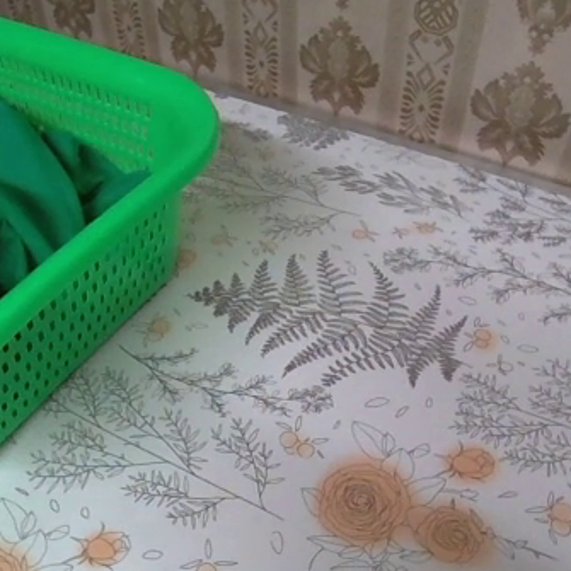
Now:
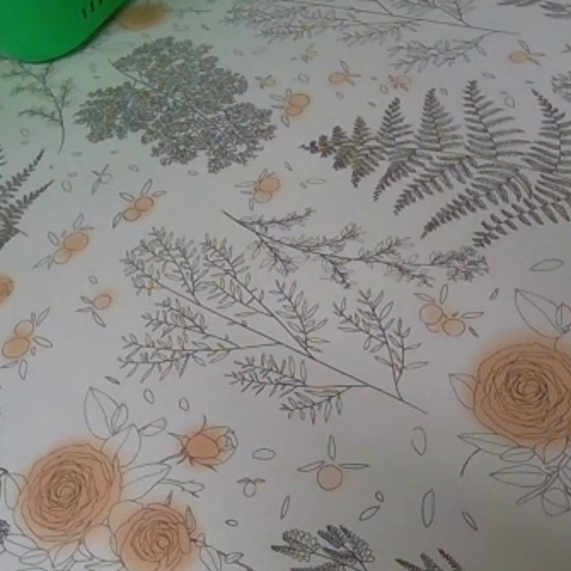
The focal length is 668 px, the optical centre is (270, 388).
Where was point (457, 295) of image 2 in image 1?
[309, 424]
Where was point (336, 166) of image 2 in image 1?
[216, 313]
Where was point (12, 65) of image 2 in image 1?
out of view
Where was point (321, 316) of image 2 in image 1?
[201, 439]
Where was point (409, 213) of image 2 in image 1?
[273, 356]
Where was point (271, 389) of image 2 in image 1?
[159, 500]
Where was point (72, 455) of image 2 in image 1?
out of view
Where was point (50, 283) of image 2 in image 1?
out of view
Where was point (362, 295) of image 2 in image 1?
[234, 423]
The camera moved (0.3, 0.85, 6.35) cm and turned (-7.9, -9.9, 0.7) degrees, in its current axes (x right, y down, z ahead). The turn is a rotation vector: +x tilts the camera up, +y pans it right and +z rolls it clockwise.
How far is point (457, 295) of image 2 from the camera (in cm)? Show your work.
In image 1: (309, 424)
Lens distortion: small
Without the rotation = (309, 424) rotated by (7.9, 9.9, -0.7) degrees = (427, 330)
Parallax in y = 330 - 295 = 35 px
Pixels from centre = 330 - 388 = -58 px
Depth = (focal length · move down - pixels from centre · move ahead) / parallax = (668 · 0.85 - (-58) · 6.35) / 35 = (567.8 - (-368.3)) / 35 = 936.1 / 35 = 26.7 cm
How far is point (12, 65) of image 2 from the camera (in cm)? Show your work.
In image 1: out of view, so can't triangulate
Depth by eye ≈ 40.5 cm
